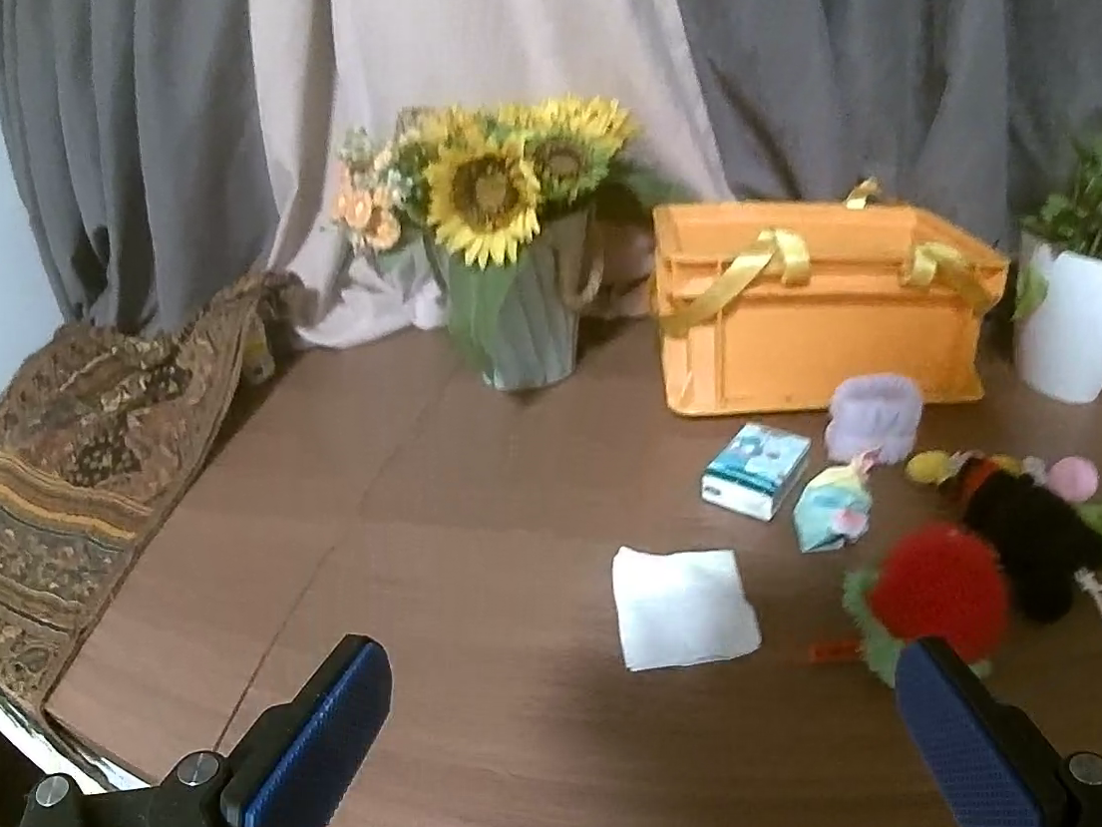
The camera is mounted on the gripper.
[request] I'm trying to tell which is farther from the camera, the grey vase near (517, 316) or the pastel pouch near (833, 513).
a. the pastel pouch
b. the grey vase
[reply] b
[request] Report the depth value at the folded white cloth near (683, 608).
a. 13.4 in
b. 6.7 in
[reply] a
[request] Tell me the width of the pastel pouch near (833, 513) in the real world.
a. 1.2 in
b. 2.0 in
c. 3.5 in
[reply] b
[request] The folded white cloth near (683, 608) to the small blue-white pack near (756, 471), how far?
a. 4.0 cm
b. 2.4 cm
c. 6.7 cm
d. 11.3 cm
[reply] d
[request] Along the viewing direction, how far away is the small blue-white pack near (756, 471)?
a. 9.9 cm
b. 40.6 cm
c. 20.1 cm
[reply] b
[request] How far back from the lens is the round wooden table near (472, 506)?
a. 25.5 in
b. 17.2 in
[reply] b
